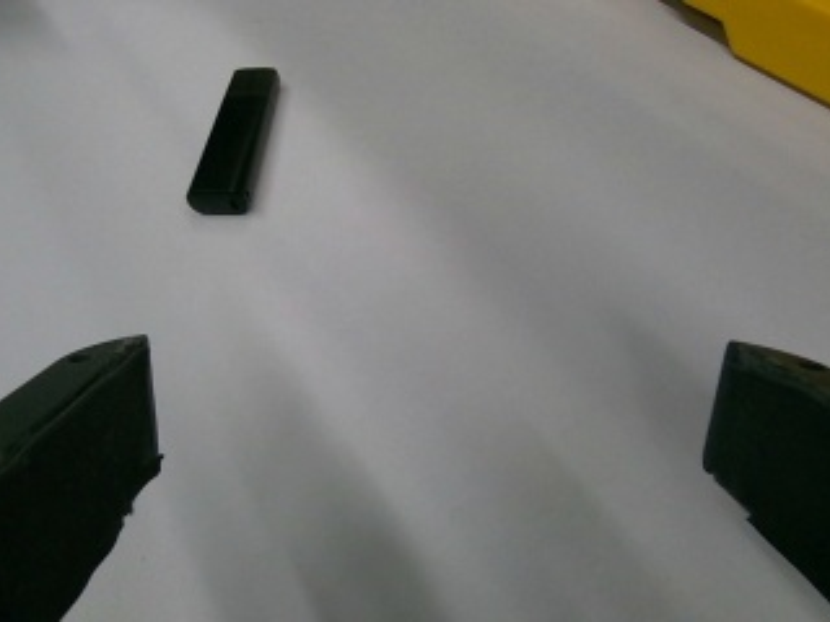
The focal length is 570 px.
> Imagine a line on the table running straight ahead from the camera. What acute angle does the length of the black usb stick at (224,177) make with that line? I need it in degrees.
Approx. 5 deg
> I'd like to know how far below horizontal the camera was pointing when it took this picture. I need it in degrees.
Approx. 59 deg
